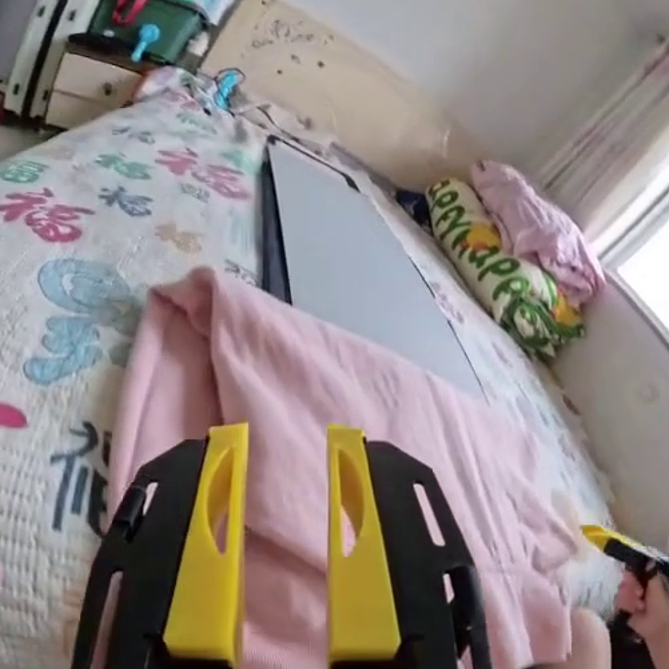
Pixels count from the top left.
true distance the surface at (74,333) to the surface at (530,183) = 260.8 cm
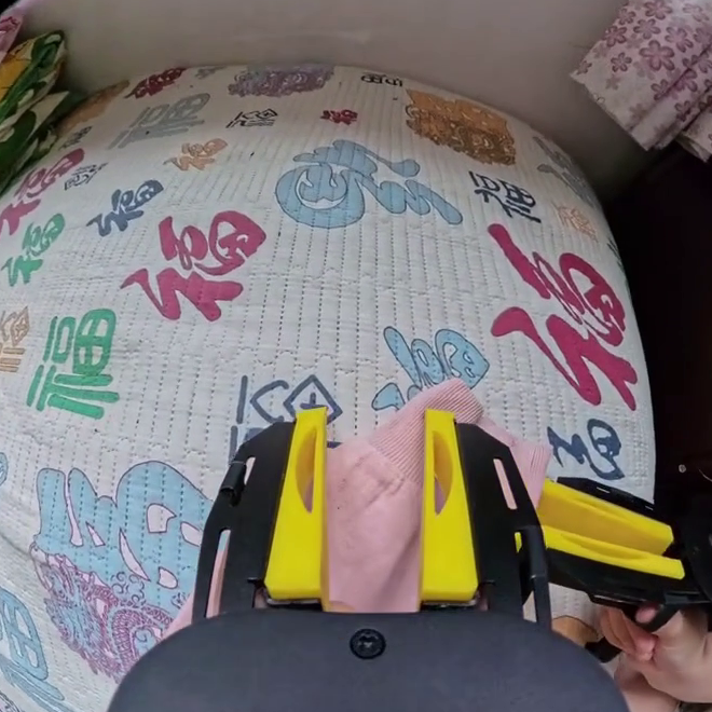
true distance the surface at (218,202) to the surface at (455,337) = 30.2 cm
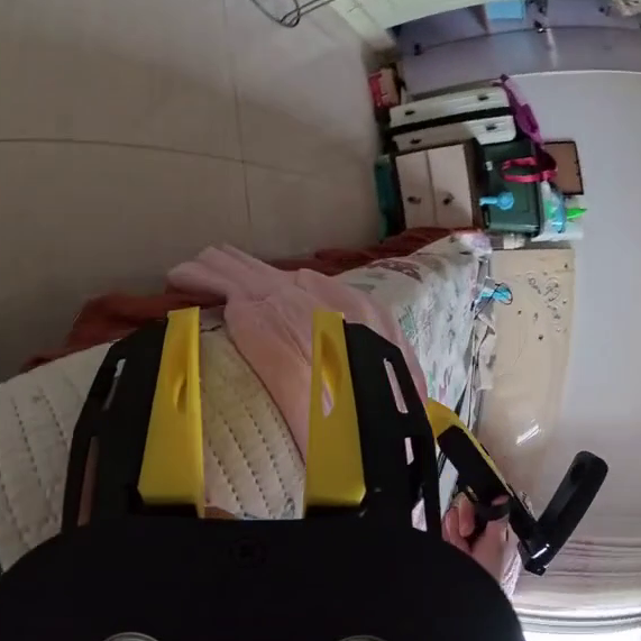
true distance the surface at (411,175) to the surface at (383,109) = 52.9 cm
